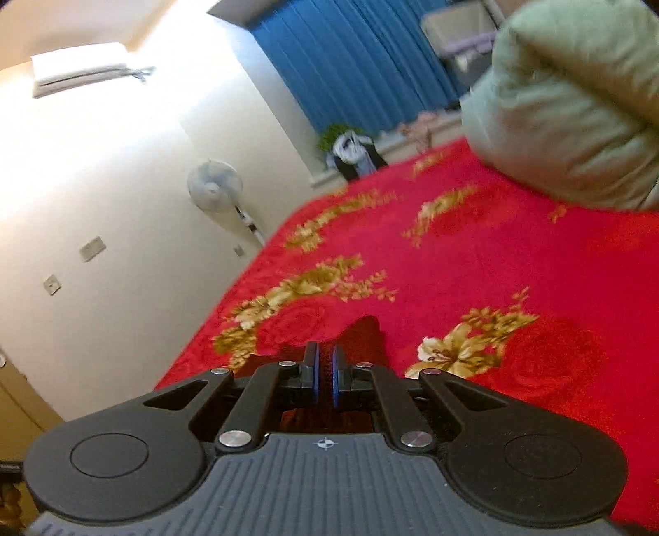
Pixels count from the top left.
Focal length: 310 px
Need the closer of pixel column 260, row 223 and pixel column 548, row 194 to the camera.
Pixel column 548, row 194.
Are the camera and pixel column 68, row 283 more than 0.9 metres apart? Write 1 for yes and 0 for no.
1
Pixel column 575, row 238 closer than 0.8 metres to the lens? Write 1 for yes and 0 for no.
1
